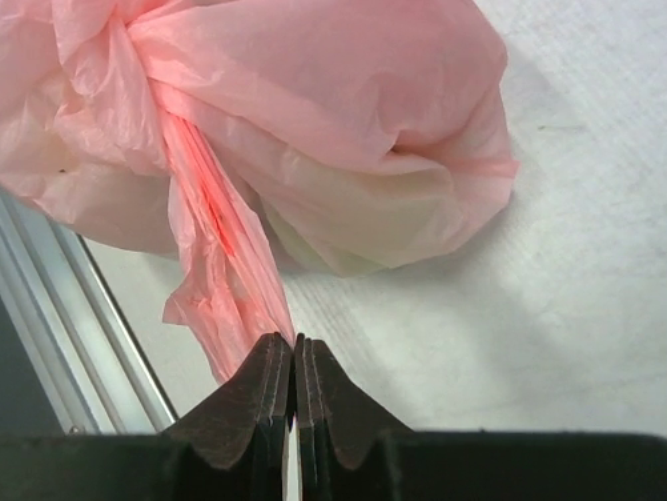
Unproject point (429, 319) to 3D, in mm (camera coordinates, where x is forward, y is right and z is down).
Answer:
(308, 55, 40)

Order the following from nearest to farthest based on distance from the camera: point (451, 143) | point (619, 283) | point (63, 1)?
1. point (63, 1)
2. point (451, 143)
3. point (619, 283)

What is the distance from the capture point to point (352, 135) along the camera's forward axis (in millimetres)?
190

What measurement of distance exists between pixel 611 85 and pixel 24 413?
17.93 inches

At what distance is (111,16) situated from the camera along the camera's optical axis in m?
0.174

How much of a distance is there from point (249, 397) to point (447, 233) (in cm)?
16.2

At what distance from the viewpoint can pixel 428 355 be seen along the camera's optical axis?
30.6 cm

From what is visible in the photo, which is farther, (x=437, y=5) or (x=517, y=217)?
(x=517, y=217)

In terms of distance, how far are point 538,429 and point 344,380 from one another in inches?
8.76

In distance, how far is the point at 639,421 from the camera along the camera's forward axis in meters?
0.274

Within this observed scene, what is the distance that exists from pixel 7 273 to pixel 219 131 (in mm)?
330

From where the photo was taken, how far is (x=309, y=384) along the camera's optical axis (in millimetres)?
103

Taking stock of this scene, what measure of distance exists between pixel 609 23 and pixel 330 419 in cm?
30.3

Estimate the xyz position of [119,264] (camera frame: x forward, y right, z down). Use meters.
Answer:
(0.374, -0.157, 0.010)

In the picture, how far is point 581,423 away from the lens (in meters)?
0.280

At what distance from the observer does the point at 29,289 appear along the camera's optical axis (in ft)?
1.299

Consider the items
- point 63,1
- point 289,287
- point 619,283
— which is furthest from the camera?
point 289,287

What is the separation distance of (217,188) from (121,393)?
0.877ft

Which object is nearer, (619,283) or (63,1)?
(63,1)

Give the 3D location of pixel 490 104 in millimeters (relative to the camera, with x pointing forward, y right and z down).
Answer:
(238, 69, -64)

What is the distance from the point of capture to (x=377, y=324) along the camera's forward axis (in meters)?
0.316

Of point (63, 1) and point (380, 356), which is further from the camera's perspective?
point (380, 356)

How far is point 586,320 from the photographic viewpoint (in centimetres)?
28.6
